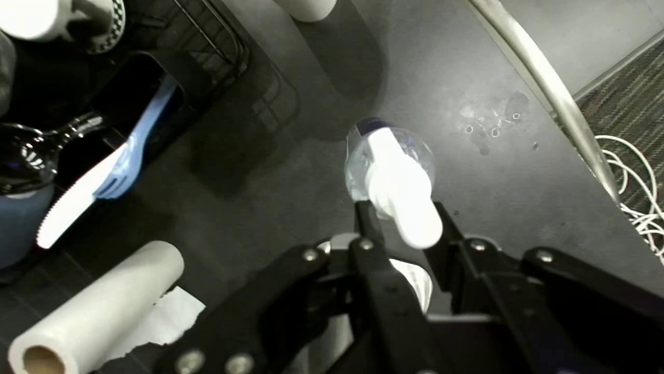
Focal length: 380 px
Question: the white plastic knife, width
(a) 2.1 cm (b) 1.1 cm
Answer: a

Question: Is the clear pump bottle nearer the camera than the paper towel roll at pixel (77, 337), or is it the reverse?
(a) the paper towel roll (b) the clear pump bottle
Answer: b

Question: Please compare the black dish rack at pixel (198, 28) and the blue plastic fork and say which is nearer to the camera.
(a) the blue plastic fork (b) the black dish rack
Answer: a

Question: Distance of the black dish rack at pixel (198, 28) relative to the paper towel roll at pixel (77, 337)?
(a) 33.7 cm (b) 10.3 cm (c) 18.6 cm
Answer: a

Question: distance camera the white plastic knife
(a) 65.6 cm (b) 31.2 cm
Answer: b

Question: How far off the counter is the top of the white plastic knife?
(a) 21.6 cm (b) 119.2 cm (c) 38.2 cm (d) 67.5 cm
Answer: a

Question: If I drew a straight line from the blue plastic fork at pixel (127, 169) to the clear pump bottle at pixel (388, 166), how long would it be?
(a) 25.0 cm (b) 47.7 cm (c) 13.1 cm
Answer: a

